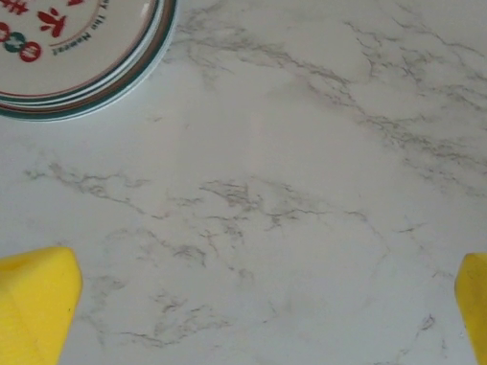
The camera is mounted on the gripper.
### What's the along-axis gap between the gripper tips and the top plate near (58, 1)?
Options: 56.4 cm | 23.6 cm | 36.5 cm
23.6 cm

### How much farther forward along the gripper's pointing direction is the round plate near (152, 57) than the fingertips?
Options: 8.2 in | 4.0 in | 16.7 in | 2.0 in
8.2 in

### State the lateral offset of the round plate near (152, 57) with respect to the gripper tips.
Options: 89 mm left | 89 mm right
89 mm left

